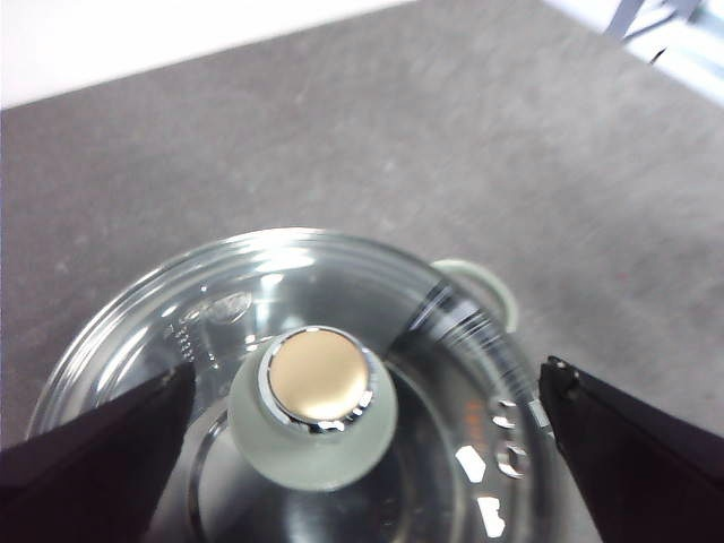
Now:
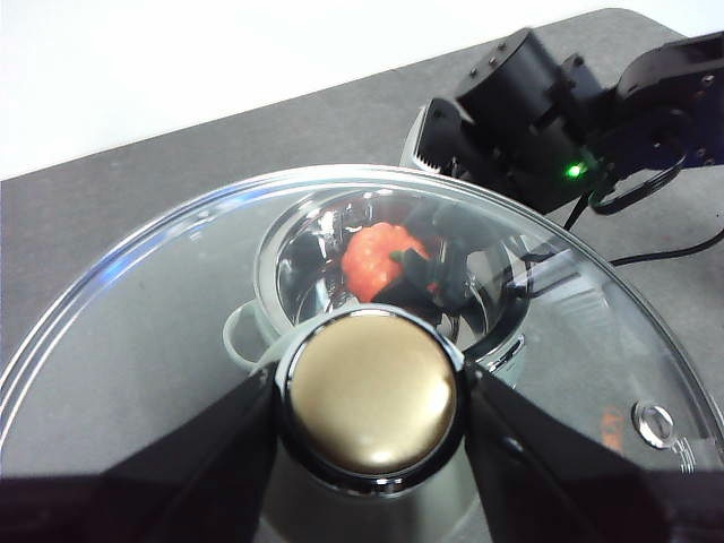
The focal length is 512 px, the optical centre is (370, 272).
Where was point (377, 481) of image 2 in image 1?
moved
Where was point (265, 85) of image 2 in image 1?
[62, 64]
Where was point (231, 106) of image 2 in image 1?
[8, 97]
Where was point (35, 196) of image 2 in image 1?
out of view
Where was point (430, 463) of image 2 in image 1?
moved
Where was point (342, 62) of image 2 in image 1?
[180, 32]
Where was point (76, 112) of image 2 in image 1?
out of view
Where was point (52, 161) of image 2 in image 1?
out of view
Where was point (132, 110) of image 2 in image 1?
out of view
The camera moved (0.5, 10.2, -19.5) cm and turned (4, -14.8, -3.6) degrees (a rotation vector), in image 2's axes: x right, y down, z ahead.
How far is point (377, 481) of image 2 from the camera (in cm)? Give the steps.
In image 1: it moved, so can't triangulate
Estimated depth ≈ 10.0 cm
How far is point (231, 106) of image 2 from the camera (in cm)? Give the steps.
In image 1: (8, 97)
Lens distortion: small
With the camera's turn undone = (8, 97) rotated by (-4, 14.8, 3.6) degrees = (192, 140)
Parallax in x = 192 − 231 = -39 px
Pixels from centre = 192 − 370 = -178 px
Depth = (focal length × move right − pixels from centre × move ahead) / parallax = (512 × 0.5 − (-178) × (-19.5)) / (-39) = (256 − 3471) / (-39) = -3215 / (-39) = 82.4 cm
